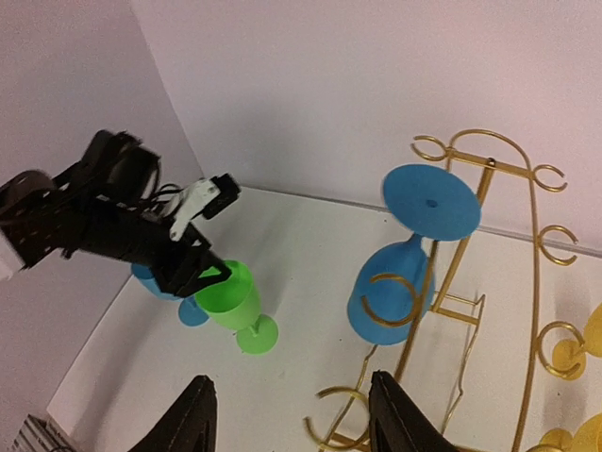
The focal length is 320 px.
From where the camera is, is the spot at pixel (540,98) the more distant one compared to the spot at pixel (43,405)? Answer: no
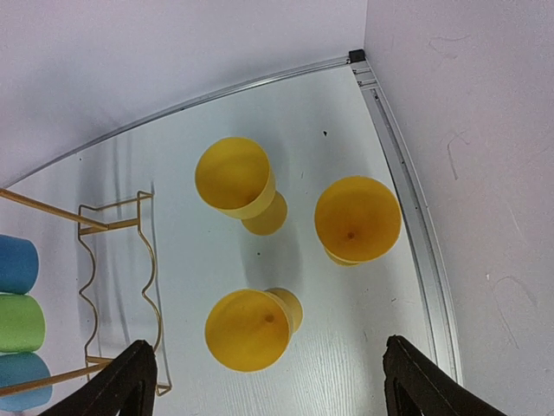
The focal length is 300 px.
From where the camera is, is the spot at pixel (170,104) the more distant one compared to the spot at pixel (240,301)? Answer: yes
